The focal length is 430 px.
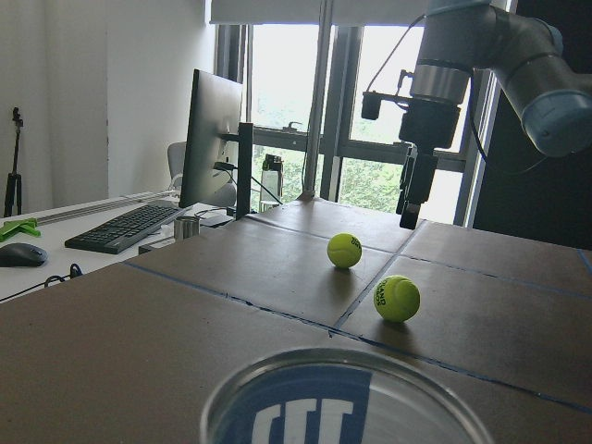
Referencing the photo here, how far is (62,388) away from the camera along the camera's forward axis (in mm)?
425

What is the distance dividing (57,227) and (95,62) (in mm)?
1163

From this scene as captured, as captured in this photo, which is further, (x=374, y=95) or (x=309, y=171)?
(x=309, y=171)

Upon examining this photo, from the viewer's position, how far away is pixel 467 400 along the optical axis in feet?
1.544

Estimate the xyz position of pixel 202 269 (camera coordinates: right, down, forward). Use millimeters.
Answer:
(-166, 79, 758)

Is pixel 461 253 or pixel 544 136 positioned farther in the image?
pixel 461 253

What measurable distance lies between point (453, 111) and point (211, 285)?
441mm

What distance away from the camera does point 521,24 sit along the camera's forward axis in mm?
530

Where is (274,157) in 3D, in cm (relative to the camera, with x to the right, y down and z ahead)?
(-7.1, -21.5, 138.4)

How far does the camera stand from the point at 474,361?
1.805 ft

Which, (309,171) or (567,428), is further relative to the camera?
(309,171)

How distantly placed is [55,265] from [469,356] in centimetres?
85.8

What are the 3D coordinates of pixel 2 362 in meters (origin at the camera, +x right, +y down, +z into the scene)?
(-0.313, 0.147, 0.455)

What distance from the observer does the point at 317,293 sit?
2.310ft

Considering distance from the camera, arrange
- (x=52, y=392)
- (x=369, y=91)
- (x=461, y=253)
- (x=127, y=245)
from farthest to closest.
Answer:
(x=127, y=245) > (x=461, y=253) > (x=369, y=91) > (x=52, y=392)

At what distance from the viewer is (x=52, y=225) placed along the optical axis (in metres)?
1.217

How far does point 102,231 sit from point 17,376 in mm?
765

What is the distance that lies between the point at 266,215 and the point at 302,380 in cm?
72.4

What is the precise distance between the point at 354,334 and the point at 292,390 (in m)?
0.156

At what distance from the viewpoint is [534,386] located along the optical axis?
508 millimetres

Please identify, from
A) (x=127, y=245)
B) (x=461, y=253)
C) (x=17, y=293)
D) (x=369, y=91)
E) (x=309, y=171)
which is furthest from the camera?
(x=309, y=171)

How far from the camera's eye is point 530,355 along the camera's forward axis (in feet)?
1.893

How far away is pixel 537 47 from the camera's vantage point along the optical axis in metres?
0.523
